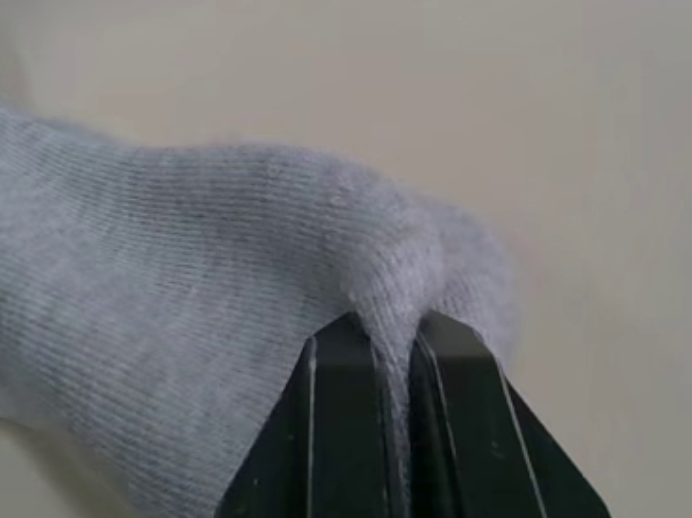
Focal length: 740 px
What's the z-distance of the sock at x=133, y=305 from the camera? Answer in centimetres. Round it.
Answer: ~12cm
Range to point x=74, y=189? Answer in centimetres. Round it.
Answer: ~15cm
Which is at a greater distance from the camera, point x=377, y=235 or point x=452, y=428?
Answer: Point x=377, y=235
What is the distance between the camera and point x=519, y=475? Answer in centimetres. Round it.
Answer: ~6cm
